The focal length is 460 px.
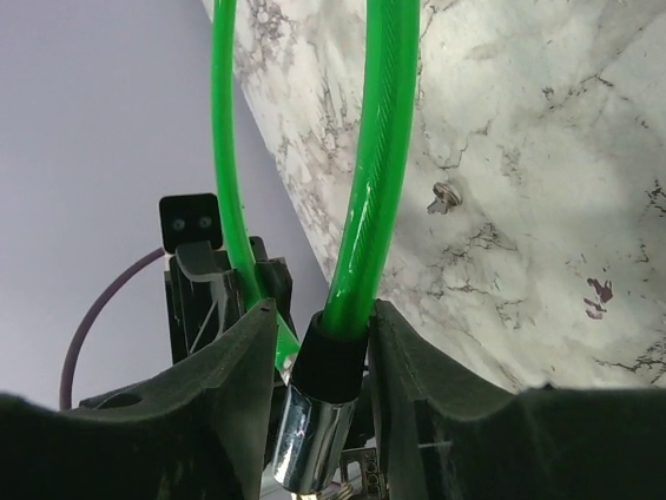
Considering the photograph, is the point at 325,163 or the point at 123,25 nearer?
the point at 325,163

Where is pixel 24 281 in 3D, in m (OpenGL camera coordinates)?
(-0.459, -0.046, -0.689)

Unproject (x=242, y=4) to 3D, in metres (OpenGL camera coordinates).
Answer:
(-0.089, 0.241, -0.452)

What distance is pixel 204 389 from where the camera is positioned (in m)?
0.080

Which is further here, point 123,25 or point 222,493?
point 123,25

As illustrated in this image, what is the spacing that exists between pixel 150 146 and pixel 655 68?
72.1 centimetres

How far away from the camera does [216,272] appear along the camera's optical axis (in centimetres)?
26.3

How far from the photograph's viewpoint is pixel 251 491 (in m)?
0.101

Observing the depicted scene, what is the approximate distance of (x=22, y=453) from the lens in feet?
0.113

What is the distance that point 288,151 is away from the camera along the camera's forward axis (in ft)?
1.836

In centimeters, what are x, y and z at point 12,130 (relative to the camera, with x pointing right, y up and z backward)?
(-46.9, 17.5, -67.8)

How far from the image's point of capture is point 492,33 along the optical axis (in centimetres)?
14.9

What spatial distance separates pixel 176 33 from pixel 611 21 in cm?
74.1

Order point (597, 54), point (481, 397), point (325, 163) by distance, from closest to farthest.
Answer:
point (481, 397), point (597, 54), point (325, 163)

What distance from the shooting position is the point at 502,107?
0.161m

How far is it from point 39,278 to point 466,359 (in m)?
0.655

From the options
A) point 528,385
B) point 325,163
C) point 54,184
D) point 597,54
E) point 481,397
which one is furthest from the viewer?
point 54,184

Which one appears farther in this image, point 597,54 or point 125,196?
point 125,196

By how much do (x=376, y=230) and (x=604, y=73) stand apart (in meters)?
0.072

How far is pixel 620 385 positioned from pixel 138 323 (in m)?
0.695

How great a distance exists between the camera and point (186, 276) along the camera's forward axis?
267 mm

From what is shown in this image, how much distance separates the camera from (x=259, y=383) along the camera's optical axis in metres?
0.112

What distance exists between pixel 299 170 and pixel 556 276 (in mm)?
408
